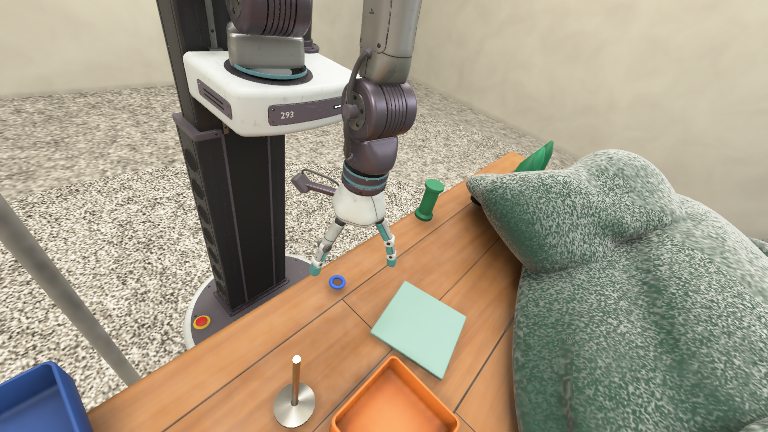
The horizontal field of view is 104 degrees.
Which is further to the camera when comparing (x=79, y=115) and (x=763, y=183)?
(x=763, y=183)

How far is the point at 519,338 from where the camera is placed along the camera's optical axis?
0.488 metres

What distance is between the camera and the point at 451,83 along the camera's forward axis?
4044 mm

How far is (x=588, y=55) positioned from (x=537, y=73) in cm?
48.0

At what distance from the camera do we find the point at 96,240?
1387 mm

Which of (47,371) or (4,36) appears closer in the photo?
(47,371)

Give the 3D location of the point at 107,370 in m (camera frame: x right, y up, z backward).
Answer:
(-0.943, -0.527, -1.026)

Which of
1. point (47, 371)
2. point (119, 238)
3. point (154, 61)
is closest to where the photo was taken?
point (47, 371)

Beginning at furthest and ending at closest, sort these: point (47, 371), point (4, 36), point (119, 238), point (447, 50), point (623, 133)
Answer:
1. point (447, 50)
2. point (623, 133)
3. point (4, 36)
4. point (119, 238)
5. point (47, 371)

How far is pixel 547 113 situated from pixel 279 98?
372.2 cm

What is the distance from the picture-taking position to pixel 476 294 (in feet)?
1.956

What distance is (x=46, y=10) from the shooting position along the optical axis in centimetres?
197.2

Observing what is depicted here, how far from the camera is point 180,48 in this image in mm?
518

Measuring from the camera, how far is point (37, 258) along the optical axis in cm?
55.1

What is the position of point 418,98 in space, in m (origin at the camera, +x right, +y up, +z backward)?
(0.443, 1.508, -3.859)

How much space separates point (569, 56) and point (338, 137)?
8.370 ft

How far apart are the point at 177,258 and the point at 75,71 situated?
2.003 metres

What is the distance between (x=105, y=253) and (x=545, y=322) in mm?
1738

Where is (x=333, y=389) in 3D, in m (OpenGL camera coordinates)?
(-0.070, -0.240, -0.416)

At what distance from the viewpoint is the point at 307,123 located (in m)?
0.535

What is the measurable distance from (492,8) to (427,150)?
2.016 meters

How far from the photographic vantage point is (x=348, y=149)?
0.334 meters

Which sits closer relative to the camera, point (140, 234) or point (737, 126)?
point (140, 234)
